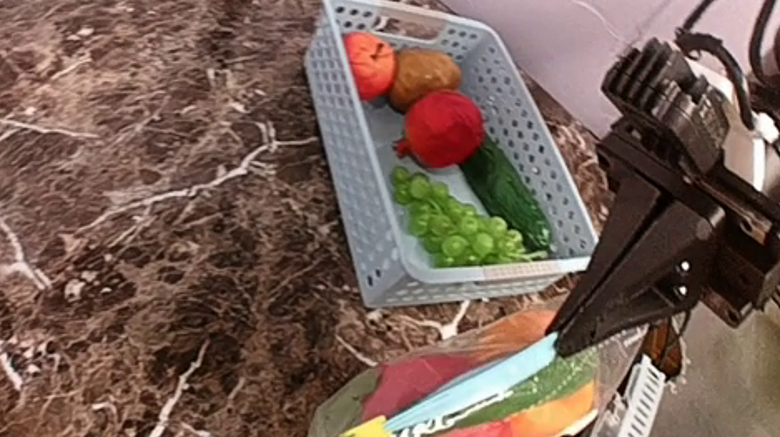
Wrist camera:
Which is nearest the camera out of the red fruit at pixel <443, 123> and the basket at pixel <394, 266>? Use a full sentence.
For the red fruit at pixel <443, 123> versus the basket at pixel <394, 266>, closer to the camera is the basket.

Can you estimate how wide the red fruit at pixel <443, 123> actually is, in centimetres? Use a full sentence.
To grasp the red fruit at pixel <443, 123>, the gripper must open about 7.1 cm.

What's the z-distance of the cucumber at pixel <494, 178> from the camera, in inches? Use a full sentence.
Measured from the camera, the cucumber at pixel <494, 178> is 20.5 in away.

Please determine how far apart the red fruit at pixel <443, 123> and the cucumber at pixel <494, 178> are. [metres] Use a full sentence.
The distance from the red fruit at pixel <443, 123> to the cucumber at pixel <494, 178> is 0.079 m.

